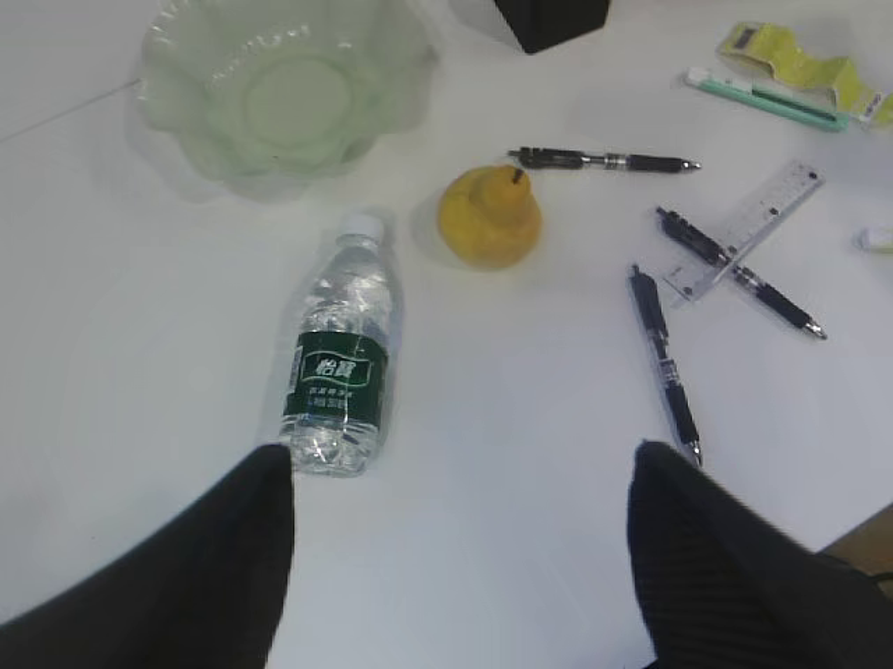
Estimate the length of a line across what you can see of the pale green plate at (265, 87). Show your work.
True size ≈ 21.7 cm
Opposite edges: (141, 89), (426, 89)
Size in pixels = 426 - 141 = 285 px
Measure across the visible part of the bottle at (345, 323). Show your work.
True size ≈ 17.7 cm
Opposite edges: (325, 474), (361, 214)
Size in pixels = sqrt((361 - 325)^2 + (474 - 214)^2) = 262 px
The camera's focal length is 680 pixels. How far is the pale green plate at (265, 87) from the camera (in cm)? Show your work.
Distance = focal length * true size / size in pixels = 680 * 21.7 / 285 = 51.8 cm
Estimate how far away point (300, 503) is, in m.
0.45
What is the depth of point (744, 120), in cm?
54.4
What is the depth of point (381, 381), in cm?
44.7
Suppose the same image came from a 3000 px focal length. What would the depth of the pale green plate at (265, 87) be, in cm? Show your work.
Distance = focal length * true size / size in pixels = 3000 * 21.7 / 285 = 228.4 cm
